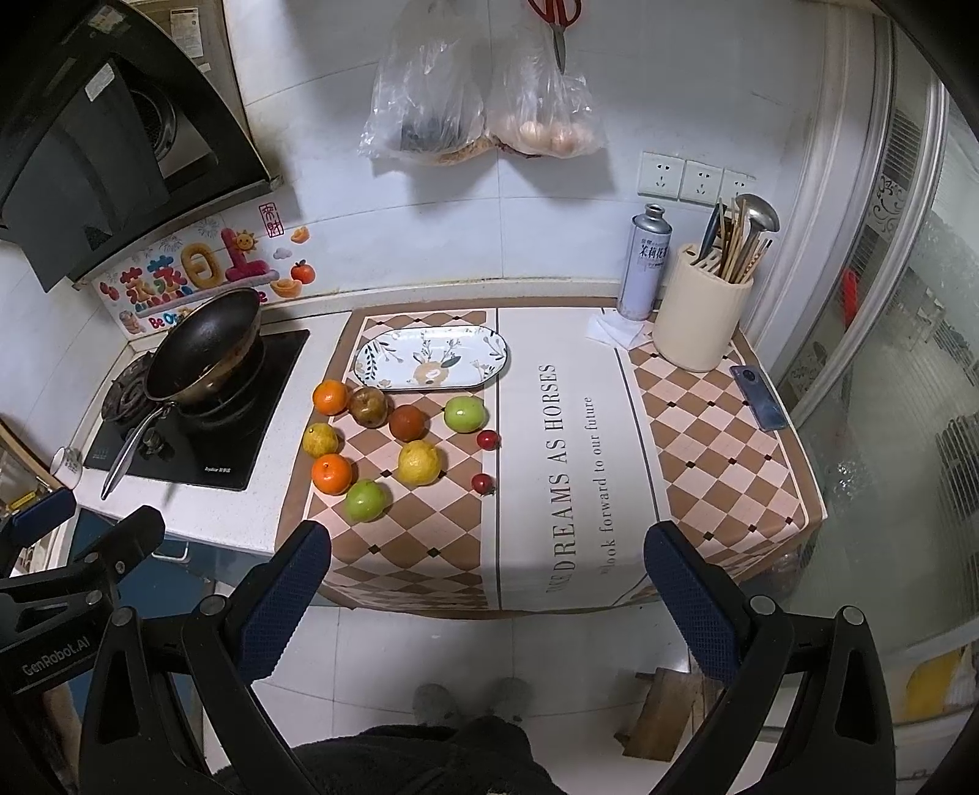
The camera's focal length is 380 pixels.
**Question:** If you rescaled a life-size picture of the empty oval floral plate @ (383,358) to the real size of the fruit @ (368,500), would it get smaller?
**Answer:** yes

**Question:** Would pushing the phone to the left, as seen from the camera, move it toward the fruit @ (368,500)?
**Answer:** yes

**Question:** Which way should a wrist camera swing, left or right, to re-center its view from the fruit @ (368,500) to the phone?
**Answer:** right

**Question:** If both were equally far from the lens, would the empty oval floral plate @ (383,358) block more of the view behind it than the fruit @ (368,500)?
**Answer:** yes

